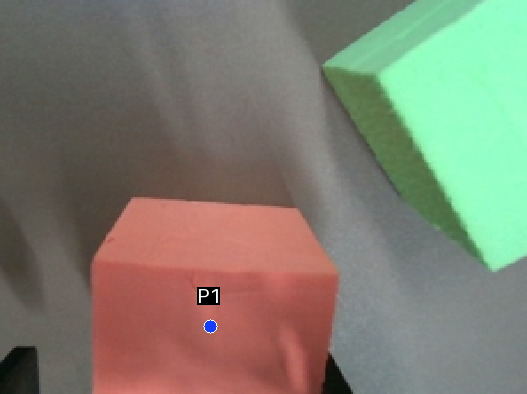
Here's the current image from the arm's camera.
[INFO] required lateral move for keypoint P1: Right.
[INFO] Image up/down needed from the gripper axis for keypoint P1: Up.
